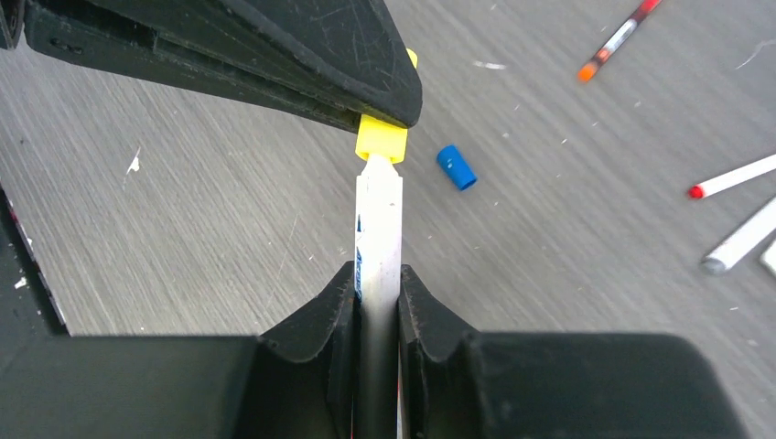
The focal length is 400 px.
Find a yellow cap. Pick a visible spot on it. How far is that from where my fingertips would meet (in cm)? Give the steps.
Where the fingertips would meet: pixel (375, 272), depth ≈ 14.9 cm
Yellow cap: pixel (381, 139), depth ≈ 10.4 cm
Forward = object depth - fingertip depth = 10.4 - 14.9 = -4.5 cm
Right of the fingertips ≈ 0.2 cm
Down from the fingertips ≈ -4.0 cm
Distance = √(forward² + right² + down²) = √((-4.5)² + 0.2² + (-4.0)²) = 6.0 cm
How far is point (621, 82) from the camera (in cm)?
29.9
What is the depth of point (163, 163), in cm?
31.2
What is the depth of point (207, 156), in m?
0.311
